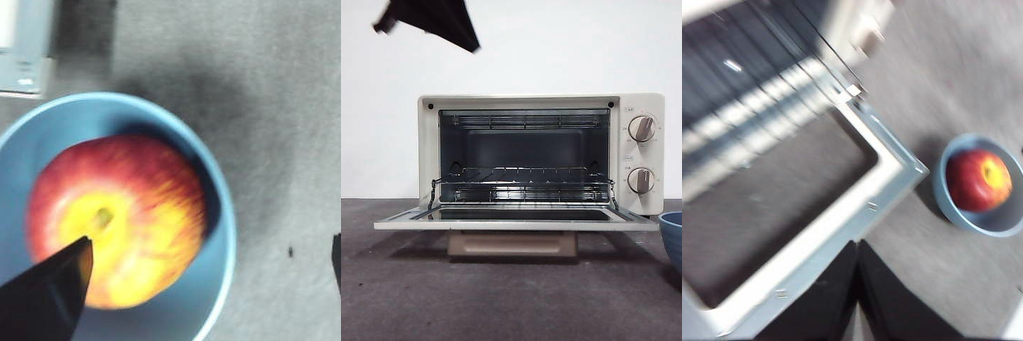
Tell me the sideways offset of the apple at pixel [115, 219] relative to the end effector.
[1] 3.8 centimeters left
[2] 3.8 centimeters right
1
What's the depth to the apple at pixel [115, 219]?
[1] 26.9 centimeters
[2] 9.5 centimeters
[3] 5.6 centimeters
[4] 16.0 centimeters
4
